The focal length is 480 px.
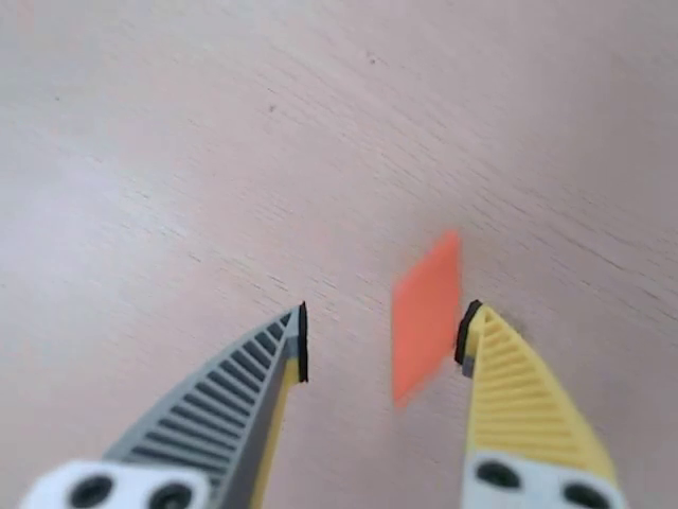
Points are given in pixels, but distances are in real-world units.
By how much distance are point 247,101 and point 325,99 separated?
27 mm

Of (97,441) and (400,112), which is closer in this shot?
(400,112)

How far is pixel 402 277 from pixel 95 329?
12.1 centimetres

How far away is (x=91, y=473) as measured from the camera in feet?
0.236

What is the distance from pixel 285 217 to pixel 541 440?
0.384 feet

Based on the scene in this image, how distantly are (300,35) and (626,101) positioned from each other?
0.116 m

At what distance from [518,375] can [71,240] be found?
160 mm

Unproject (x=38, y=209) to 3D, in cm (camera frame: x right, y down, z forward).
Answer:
(-10.6, -1.4, 17.8)

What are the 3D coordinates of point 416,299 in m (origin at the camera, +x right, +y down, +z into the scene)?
(0.034, 0.020, 0.184)

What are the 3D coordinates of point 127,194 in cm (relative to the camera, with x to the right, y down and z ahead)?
(-7.3, -2.0, 17.6)

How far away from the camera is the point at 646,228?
0.592 feet

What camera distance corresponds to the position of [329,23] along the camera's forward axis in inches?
6.40

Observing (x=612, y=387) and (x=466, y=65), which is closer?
(x=466, y=65)

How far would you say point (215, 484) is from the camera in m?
0.075

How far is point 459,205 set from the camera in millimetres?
178

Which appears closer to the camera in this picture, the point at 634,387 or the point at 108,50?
the point at 108,50

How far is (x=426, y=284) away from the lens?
183 mm

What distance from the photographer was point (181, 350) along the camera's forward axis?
191mm

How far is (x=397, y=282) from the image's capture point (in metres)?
0.185

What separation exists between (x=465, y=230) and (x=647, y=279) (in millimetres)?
73

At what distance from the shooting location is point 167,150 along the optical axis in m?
0.173
